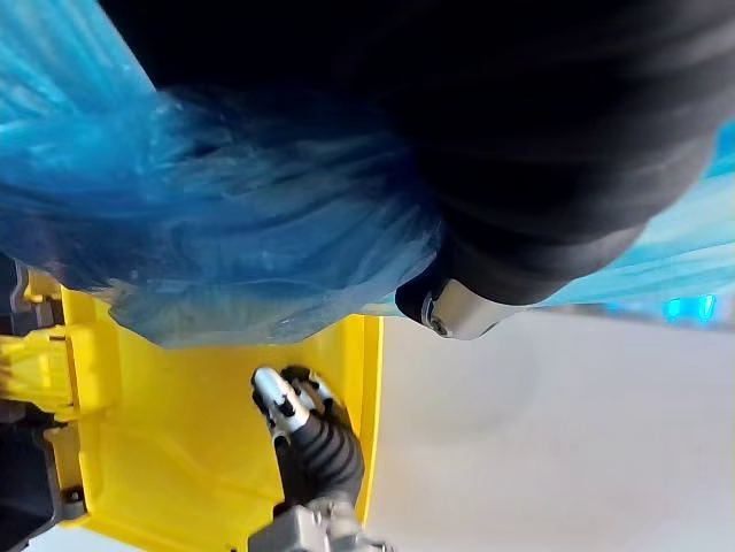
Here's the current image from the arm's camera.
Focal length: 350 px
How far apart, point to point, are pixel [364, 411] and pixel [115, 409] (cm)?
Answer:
My estimate is 24.4 cm.
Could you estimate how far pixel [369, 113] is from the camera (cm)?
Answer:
7.3 cm, roughly.
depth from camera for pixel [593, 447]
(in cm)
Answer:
Around 27.1 cm.
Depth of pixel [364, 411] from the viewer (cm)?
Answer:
Approximately 27.8 cm.
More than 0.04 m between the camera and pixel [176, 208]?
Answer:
yes
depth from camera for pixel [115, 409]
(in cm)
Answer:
Estimated at 33.1 cm.
